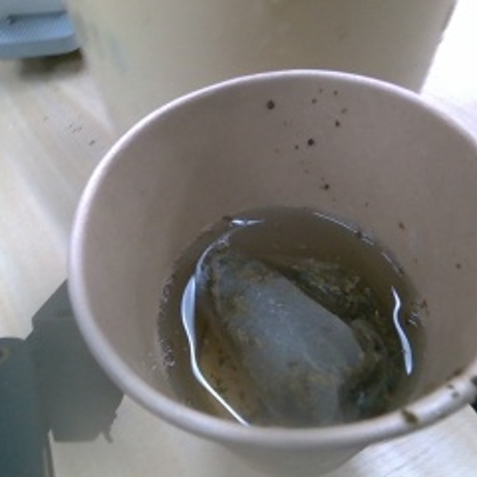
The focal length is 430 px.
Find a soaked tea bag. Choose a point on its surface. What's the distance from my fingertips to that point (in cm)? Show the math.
Where the fingertips would meet: at (275, 263), depth: about 11.2 cm
Soaked tea bag: at (299, 354), depth: about 8.5 cm
Ahead = object depth - fingertip depth = 8.5 - 11.2 = -2.7 cm
Right of the fingertips: about 0.2 cm
Down from the fingertips: about 1.6 cm
Distance = sqrt(ahead^2 + right^2 + down^2) = sqrt((-2.7)^2 + 0.2^2 + 1.6^2) = 3.1 cm
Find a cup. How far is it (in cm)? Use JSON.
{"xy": [275, 134], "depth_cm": 9.7}
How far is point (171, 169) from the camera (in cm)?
9.2
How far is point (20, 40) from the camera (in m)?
0.278
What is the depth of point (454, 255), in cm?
8.2
